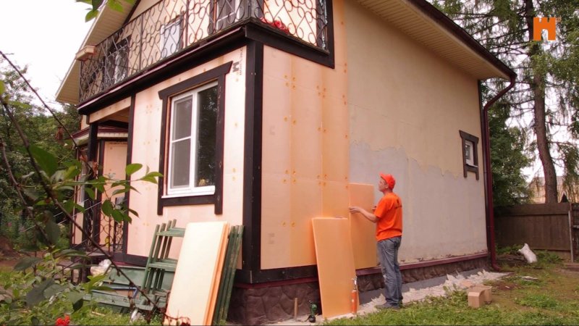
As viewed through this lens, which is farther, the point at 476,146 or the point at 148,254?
the point at 476,146

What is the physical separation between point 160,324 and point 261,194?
1.83 meters

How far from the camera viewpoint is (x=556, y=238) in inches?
481

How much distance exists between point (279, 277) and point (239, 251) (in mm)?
604

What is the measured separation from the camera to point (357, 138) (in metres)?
6.86

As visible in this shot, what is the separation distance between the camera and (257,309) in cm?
514

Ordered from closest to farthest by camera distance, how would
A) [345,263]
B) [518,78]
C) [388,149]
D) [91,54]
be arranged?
[345,263]
[388,149]
[91,54]
[518,78]

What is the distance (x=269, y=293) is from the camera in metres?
5.29

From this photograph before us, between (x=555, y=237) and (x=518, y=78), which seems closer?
(x=555, y=237)

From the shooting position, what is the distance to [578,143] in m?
14.1

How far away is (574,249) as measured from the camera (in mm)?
11727

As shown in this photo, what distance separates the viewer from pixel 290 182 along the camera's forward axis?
5.71 metres

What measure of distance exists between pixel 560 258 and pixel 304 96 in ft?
31.4

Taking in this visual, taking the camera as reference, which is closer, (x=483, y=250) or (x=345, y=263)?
(x=345, y=263)

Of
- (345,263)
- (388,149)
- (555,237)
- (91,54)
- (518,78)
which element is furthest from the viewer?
(518,78)

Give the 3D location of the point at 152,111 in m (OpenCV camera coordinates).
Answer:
(-2.34, -0.87, 7.58)

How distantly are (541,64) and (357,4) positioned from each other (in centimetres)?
709

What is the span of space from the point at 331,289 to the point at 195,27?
5.09 metres

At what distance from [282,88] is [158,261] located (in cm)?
304

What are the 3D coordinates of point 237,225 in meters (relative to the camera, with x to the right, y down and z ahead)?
(-0.63, 0.76, 5.38)

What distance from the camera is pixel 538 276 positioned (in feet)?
30.7

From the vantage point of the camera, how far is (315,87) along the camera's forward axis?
627cm

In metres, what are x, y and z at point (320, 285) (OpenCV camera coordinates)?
(0.40, 1.56, 5.67)
